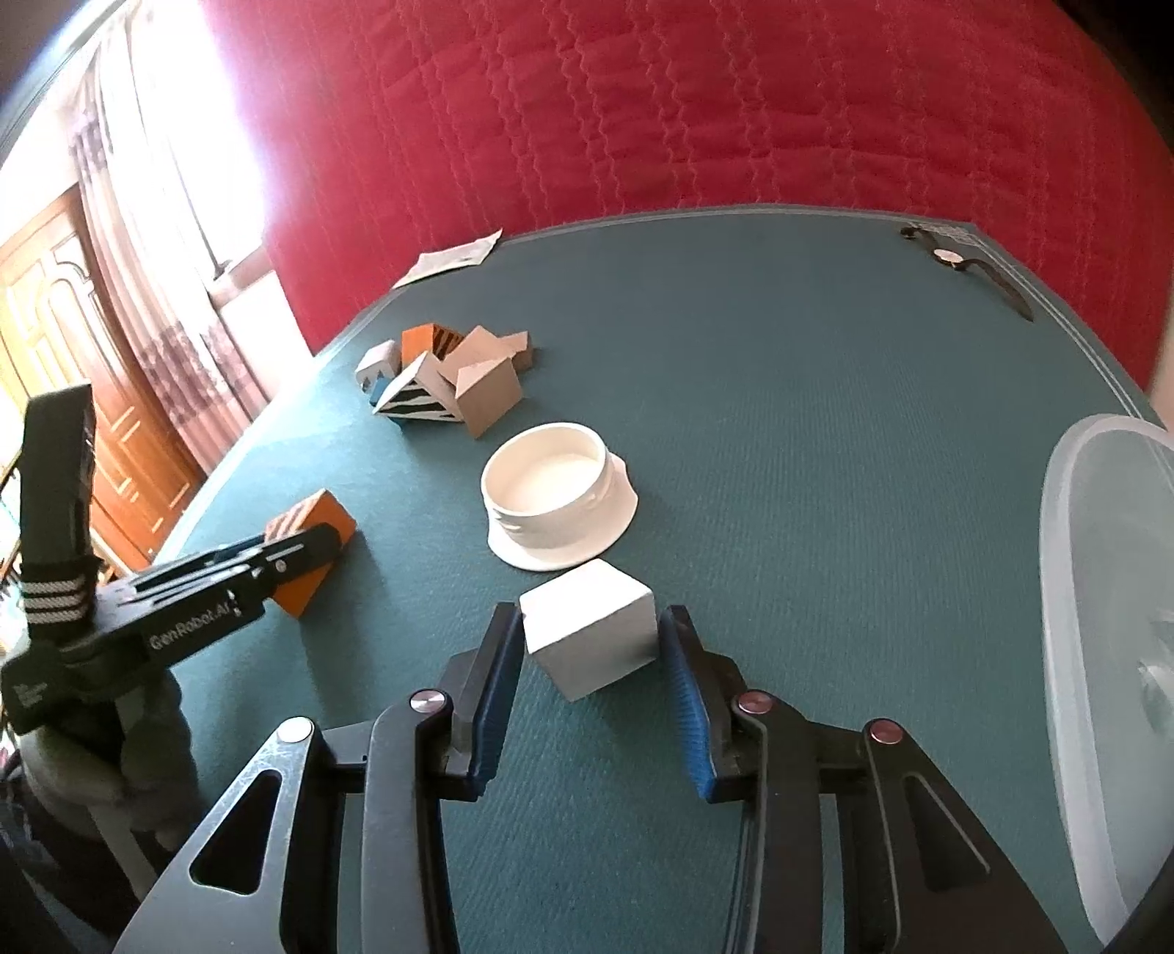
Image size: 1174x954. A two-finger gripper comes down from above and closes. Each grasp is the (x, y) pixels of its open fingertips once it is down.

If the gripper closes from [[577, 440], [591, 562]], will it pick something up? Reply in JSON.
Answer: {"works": true}

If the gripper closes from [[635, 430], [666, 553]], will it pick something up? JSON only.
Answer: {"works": false, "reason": "slips"}

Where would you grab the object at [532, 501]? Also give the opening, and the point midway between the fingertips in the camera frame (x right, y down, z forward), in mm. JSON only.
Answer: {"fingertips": [[474, 538], [653, 460]], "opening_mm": 78, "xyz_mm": [-10, 0, 179]}

